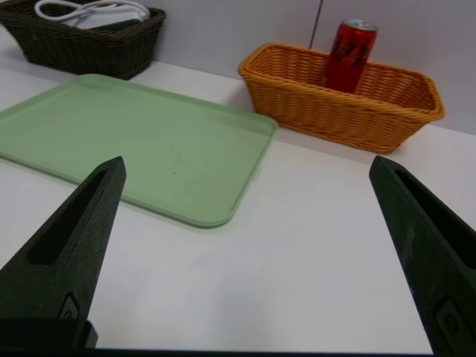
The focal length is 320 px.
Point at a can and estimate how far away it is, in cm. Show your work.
Pixel: (348, 55)
Endpoints: (331, 50), (367, 62)
Size in the image = √((367 − 331)² + (62 − 50)²) = 38 px
Actual size ≈ 5.5 cm
Depth = focal length × actual size ÷ size in the image = 320 × 5.5 ÷ 38 = 46.3 cm
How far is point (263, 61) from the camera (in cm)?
58.0
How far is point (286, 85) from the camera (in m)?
0.45
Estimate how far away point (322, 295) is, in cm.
29.0
